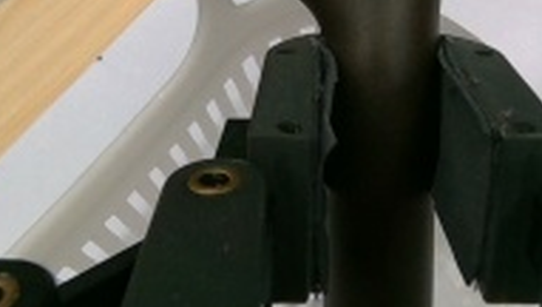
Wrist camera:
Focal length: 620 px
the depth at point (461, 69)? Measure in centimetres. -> around 8.9 cm
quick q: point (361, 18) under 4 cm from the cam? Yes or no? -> no
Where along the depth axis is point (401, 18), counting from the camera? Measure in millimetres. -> around 89 mm
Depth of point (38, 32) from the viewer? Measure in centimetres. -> around 31.3 cm
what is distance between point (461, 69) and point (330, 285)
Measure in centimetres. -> around 4.0 cm
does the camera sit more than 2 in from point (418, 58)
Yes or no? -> yes
